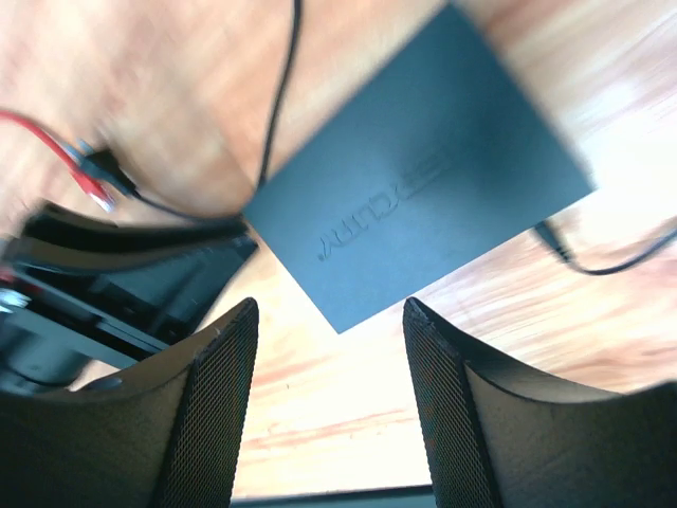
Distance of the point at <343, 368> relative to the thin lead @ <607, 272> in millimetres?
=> 179 millimeters.
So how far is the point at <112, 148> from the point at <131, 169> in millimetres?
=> 22 millimeters.
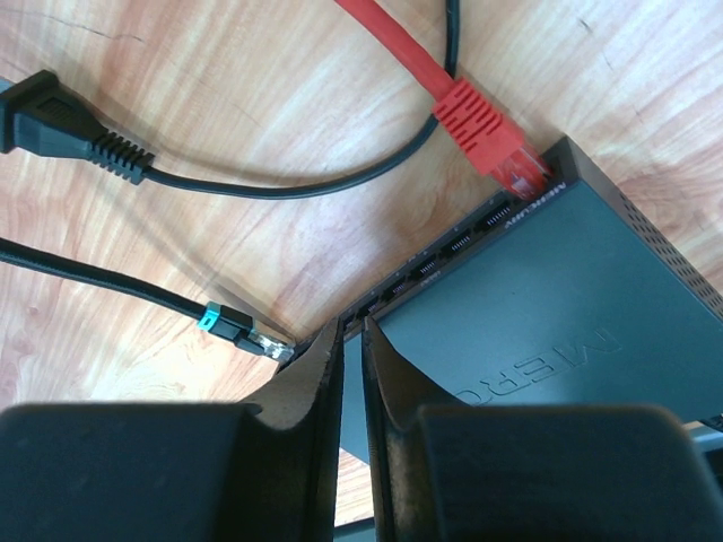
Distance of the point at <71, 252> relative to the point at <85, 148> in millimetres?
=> 83 millimeters.
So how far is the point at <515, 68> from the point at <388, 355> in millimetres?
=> 79 millimeters.
